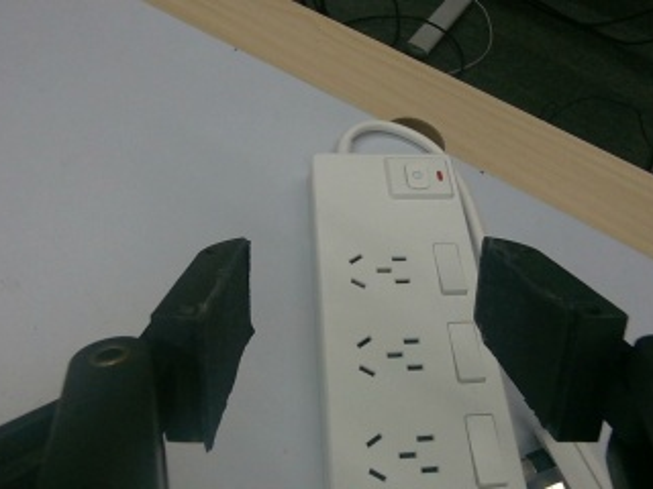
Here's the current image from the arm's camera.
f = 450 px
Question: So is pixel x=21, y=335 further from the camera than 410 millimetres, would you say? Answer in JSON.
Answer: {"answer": false}

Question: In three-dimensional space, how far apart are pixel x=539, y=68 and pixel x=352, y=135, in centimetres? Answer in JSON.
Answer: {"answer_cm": 123.2}

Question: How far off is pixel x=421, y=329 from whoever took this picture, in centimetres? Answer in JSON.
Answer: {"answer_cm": 21.8}

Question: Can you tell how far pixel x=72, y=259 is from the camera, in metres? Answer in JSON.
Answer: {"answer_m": 0.243}

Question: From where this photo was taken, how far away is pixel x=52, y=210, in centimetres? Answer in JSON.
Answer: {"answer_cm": 25.5}

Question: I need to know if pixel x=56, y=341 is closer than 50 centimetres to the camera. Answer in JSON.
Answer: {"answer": true}

